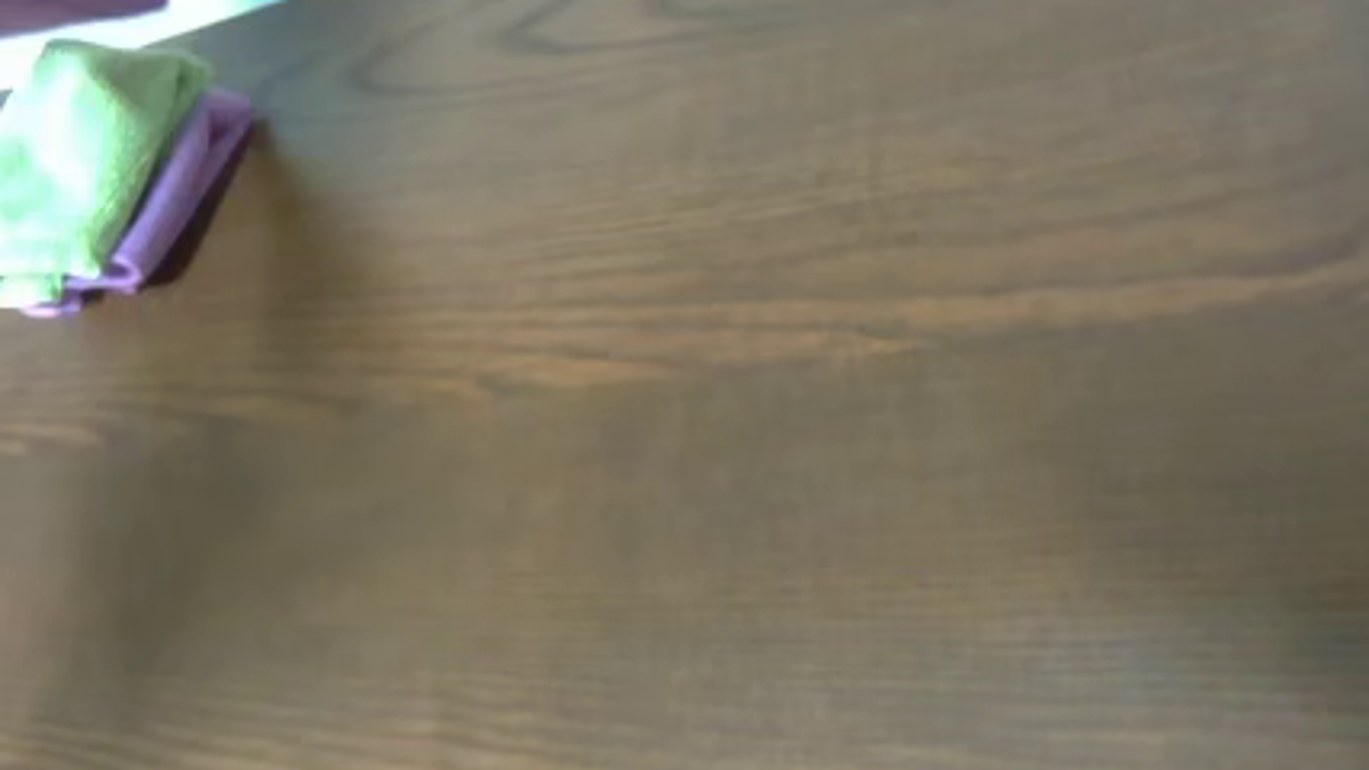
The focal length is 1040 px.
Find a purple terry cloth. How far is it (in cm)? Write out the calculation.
Position in the image: (203, 155)
Edge pixels: (71, 312), (248, 100)
Apparent size = sqrt((248 - 71)^2 + (312 - 100)^2) = 276 px
Actual size: about 16.9 cm
Distance = focal length * actual size / apparent size = 1040 * 16.9 / 276 = 63.7 cm
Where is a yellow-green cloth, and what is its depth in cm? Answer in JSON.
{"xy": [88, 123], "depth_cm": 59.9}
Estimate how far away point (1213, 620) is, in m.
0.31
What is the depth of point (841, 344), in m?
0.41
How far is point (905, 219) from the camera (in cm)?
42.4
